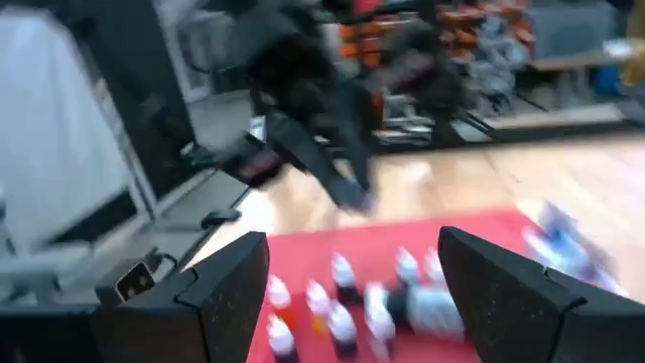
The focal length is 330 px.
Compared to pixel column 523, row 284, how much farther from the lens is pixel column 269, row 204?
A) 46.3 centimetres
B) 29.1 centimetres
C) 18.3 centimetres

A)

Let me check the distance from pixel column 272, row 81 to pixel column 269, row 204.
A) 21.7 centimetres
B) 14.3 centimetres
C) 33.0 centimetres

C)

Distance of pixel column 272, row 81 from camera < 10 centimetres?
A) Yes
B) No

B)

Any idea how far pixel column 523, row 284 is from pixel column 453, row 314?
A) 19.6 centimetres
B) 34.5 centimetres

A)

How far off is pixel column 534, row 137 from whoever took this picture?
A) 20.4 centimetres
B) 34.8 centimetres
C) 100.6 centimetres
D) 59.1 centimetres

D)

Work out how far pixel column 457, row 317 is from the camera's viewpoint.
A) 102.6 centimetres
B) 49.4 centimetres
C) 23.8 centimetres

C)

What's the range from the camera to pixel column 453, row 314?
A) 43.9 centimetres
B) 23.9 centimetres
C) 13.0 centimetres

B)

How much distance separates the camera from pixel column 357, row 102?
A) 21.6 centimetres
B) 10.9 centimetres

A)

